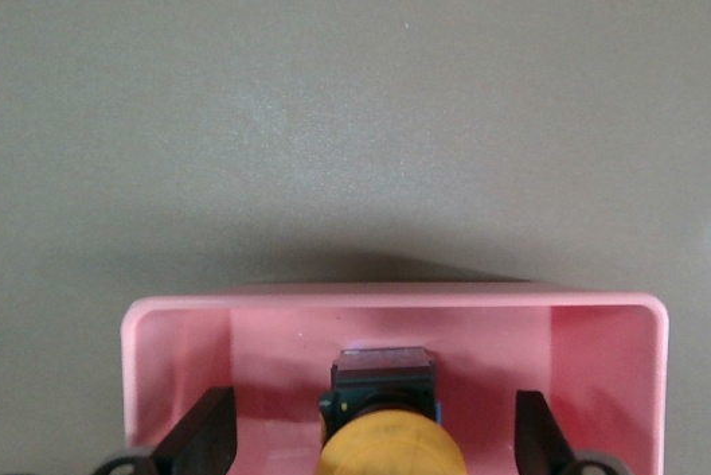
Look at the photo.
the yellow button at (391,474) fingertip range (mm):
38
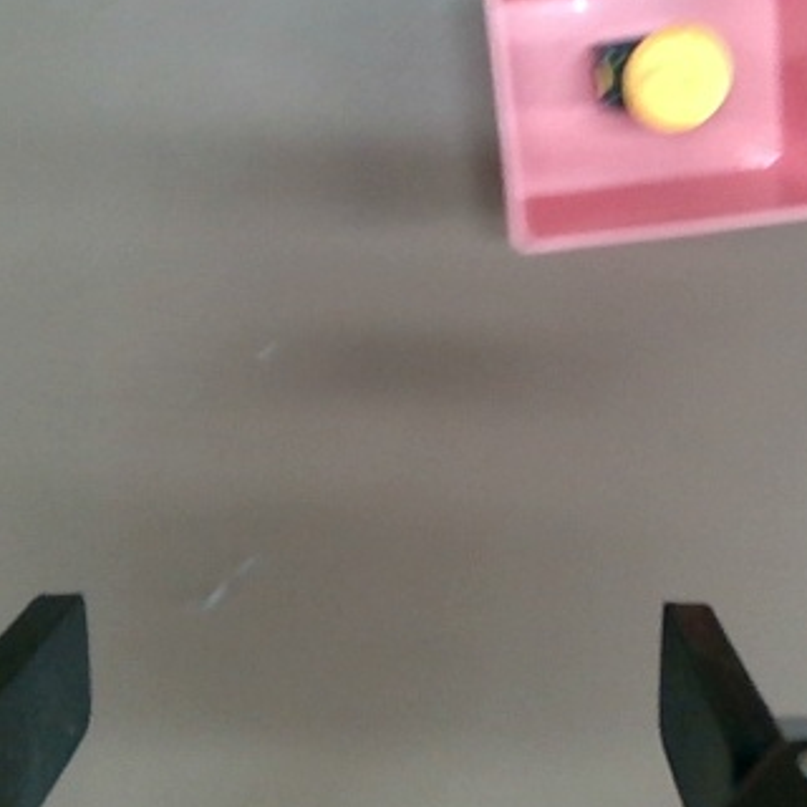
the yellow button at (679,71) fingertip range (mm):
261
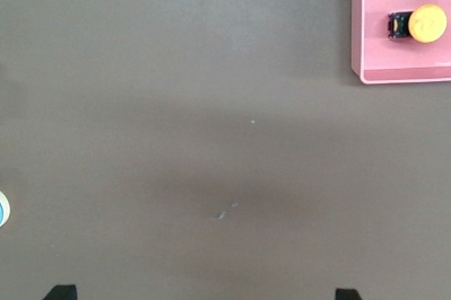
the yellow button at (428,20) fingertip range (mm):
398
